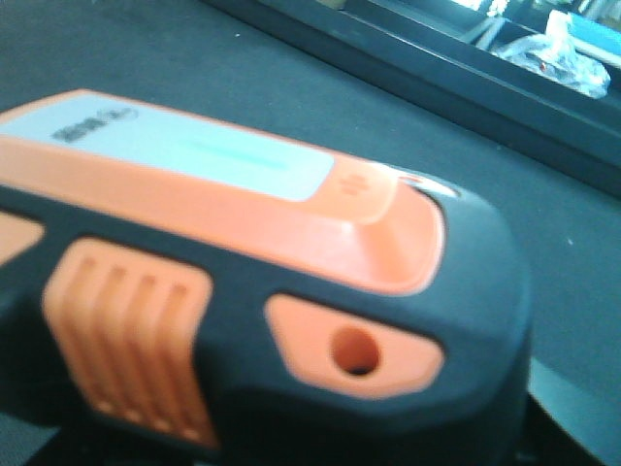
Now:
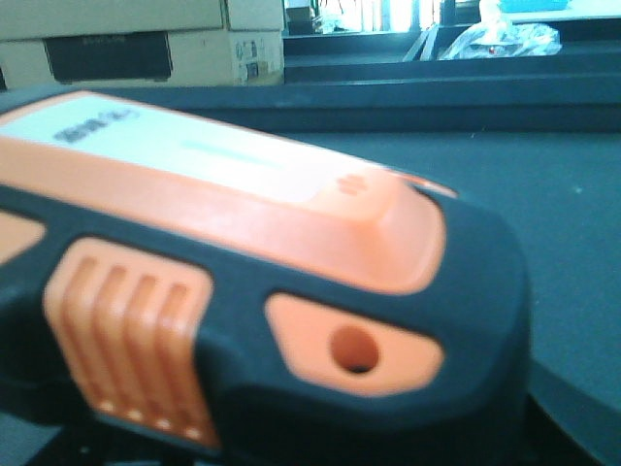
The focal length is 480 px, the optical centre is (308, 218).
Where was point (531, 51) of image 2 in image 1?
[578, 86]
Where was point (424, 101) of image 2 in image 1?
[471, 95]
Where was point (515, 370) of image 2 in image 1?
on the gripper
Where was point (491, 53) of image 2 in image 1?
[541, 70]
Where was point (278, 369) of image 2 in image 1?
moved
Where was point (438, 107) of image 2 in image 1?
[480, 106]
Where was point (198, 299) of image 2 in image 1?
moved
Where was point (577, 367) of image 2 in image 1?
hidden
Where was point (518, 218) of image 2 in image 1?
hidden
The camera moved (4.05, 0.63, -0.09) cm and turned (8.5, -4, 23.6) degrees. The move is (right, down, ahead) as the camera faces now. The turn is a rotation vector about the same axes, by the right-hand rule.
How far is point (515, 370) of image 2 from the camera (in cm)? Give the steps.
Same point in image 1: it moves with the camera, so can't triangulate
Depth by eye: about 6.1 cm
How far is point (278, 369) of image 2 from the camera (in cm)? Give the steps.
Same point in image 1: it moved, so can't triangulate
Depth by eye: about 5.7 cm
